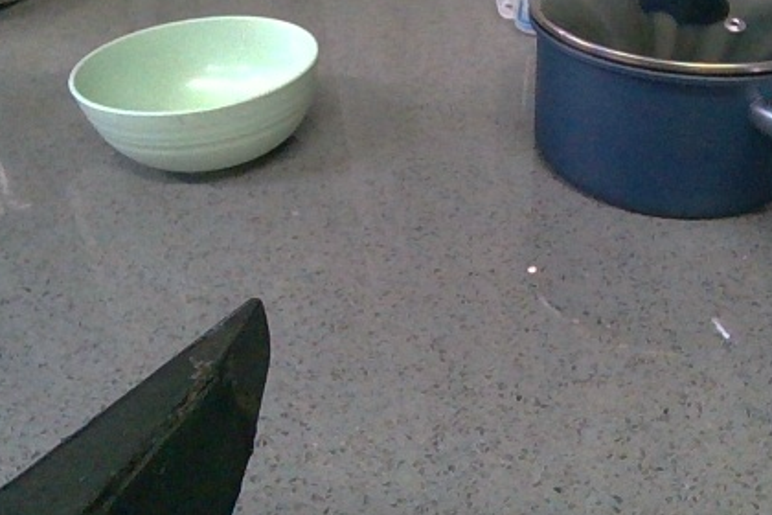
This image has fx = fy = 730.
depth from camera for the bowl
Reply in plain English.
Answer:
Along the camera's viewing axis, the bowl is 46.2 cm out.
How wide must the gripper open to fit around the bowl? Reply in plain English.
Answer:
For the bowl, the width is 12.2 cm.
